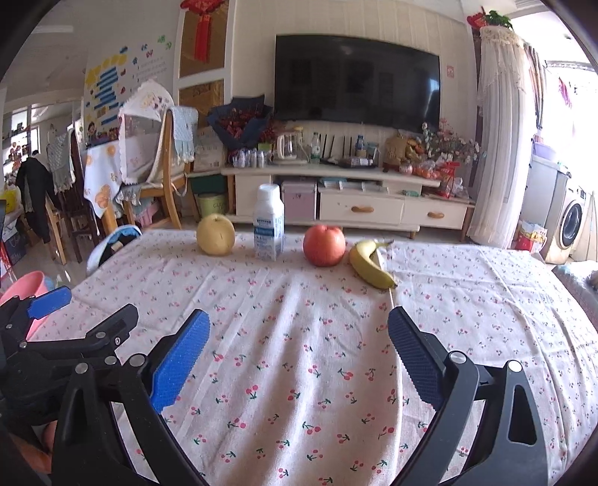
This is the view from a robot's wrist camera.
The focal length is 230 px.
The actual distance between the spot at [205, 71] and the spot at [341, 122] is close to 114 cm.
The 3D distance between the spot at [307, 93] and the spot at [224, 409] comes to 167 cm.
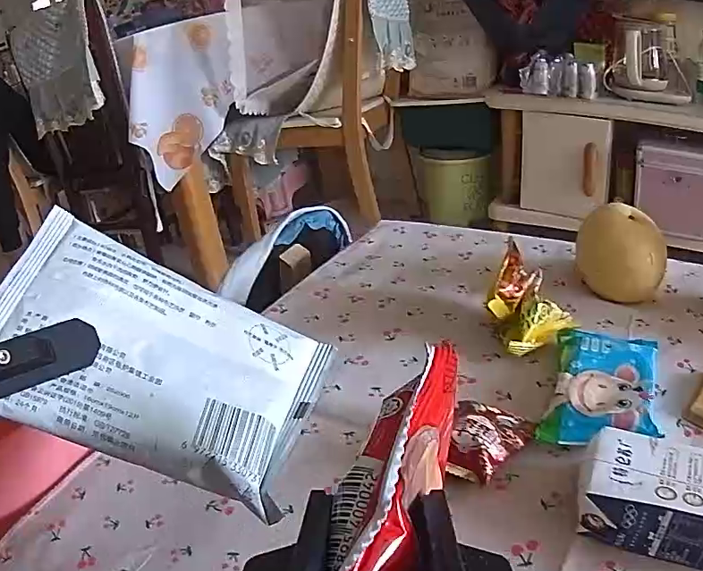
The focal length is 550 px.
The actual distance between the spot at [436, 66] and the spot at [639, 391] is close to 146 cm.
The 3D distance between the spot at [368, 97] and the spot at [91, 429] comes to 156 cm.
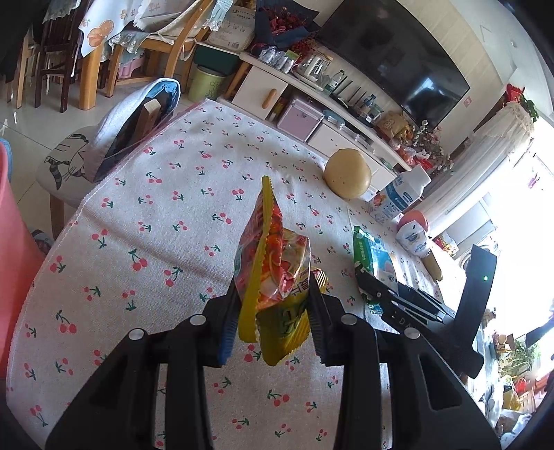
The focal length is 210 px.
The actual distance between the spot at [364, 182] and the spot at [183, 364] is close to 33 cm.
The 3D distance between the spot at [281, 139] and the spot at [232, 88] comes to 104 cm.
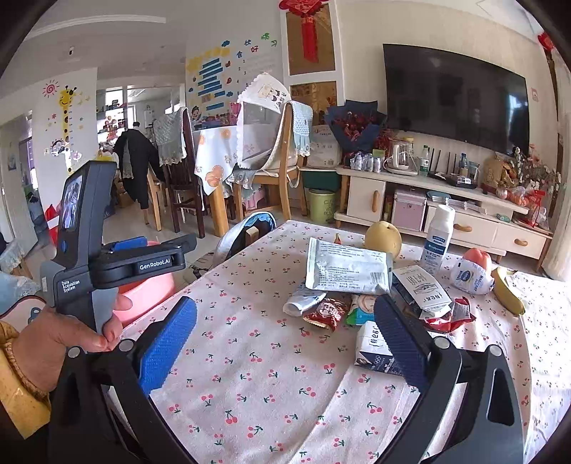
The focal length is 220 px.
The actual distance between the spot at [191, 350] and the spot at [212, 102] is close to 256 cm.
The 3D distance between the spot at [323, 385] and the spot at [356, 140] comes to 142 cm.
